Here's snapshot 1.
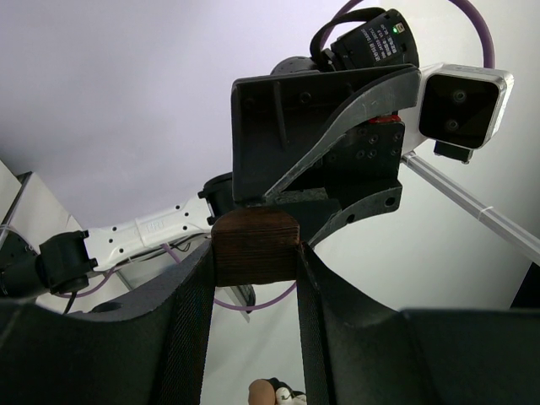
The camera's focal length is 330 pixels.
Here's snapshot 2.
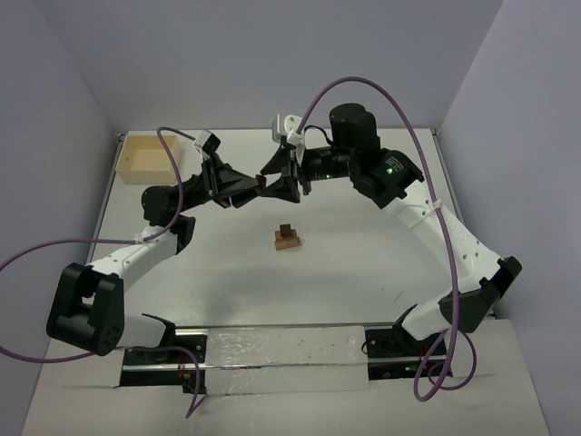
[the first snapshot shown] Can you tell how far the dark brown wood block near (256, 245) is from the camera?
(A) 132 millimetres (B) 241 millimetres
A
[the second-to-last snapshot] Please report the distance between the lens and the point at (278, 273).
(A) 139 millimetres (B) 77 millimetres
A
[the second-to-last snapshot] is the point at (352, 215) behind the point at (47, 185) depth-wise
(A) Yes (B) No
B
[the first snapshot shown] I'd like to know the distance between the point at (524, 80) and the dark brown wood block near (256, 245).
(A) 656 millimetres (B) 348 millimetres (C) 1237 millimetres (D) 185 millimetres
C
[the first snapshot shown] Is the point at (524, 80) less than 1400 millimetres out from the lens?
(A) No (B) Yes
B
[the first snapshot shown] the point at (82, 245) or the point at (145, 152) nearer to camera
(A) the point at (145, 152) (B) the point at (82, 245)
B
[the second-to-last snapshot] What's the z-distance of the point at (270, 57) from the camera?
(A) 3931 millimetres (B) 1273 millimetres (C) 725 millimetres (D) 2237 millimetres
C
